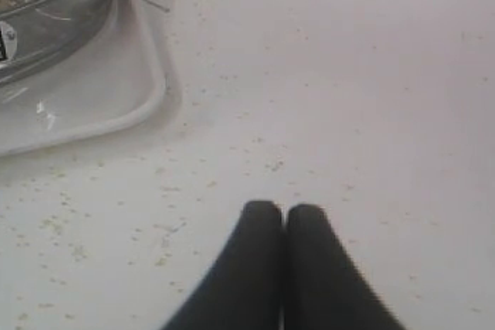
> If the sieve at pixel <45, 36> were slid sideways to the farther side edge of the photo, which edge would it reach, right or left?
right
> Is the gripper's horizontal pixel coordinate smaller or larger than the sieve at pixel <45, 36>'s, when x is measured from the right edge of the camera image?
smaller
